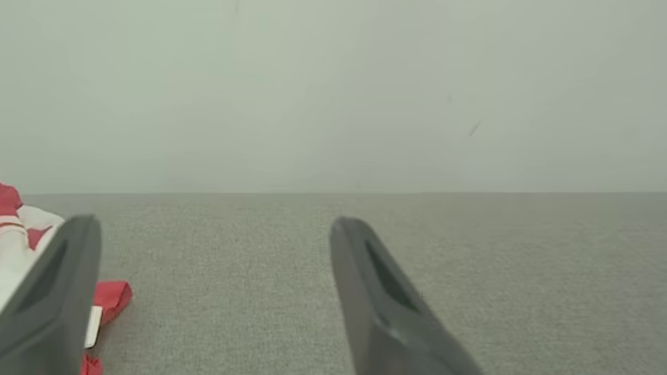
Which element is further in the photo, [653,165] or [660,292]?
[653,165]

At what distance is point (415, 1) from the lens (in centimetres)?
62.9

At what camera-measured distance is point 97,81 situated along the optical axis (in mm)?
591

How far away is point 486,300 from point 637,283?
103 millimetres

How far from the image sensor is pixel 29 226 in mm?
334

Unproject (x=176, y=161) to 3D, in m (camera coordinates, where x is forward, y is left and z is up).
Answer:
(0.642, 0.177, 0.030)

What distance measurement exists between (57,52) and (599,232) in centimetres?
52.2

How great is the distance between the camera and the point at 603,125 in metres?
0.721

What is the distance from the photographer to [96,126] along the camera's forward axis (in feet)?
1.999

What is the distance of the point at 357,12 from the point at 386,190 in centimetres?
20.5

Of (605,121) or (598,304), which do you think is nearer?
(598,304)

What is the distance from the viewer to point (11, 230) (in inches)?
11.85

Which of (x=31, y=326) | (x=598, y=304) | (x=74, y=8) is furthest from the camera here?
(x=74, y=8)

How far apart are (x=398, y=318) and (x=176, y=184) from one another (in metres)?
0.597

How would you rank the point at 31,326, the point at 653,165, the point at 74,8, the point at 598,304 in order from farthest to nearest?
the point at 653,165 → the point at 74,8 → the point at 598,304 → the point at 31,326

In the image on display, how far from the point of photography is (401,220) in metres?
0.452

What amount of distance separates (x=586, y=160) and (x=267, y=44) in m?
0.391

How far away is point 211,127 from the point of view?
63.5 cm

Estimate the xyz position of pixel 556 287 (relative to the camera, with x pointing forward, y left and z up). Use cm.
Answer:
(37.8, -13.0, -6.1)

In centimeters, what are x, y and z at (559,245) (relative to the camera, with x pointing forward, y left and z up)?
(43.1, -15.0, -4.0)

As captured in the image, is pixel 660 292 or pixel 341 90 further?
pixel 341 90

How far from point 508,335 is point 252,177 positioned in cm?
39.7

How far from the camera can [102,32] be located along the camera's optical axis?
1.886 ft
